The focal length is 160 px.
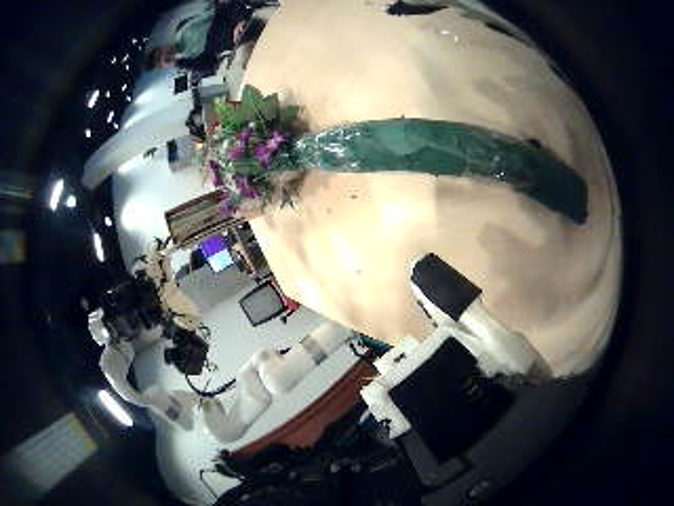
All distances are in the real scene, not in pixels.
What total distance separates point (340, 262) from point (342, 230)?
0.068 metres

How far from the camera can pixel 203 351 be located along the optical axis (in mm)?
177

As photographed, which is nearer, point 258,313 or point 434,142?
point 434,142

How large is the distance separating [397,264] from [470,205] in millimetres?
115

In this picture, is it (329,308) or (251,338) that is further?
(251,338)

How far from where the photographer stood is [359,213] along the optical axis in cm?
21.3

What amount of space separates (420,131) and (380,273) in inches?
7.53

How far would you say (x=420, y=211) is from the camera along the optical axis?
0.149 m

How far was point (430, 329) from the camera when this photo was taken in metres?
0.198

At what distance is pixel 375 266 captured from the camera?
0.759 feet

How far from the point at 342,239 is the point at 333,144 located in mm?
169

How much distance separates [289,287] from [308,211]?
458 millimetres

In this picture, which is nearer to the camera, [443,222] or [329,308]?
[443,222]

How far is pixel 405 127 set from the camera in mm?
74

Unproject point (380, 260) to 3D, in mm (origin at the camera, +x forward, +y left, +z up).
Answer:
(221, -68, -16)

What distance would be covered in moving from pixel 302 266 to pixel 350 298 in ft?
0.600

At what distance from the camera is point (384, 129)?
0.266ft

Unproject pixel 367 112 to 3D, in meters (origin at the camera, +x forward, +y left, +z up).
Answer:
(0.135, -0.038, 0.145)

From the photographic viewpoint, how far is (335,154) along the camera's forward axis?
111 mm

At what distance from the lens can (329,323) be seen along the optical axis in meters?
0.484

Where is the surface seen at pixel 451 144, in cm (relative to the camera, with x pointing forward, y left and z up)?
(6.3, -6.5, 5.7)

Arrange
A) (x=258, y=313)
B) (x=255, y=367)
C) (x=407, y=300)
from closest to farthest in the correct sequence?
(x=407, y=300) < (x=255, y=367) < (x=258, y=313)

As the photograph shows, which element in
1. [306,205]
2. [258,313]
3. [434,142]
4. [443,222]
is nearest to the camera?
[434,142]
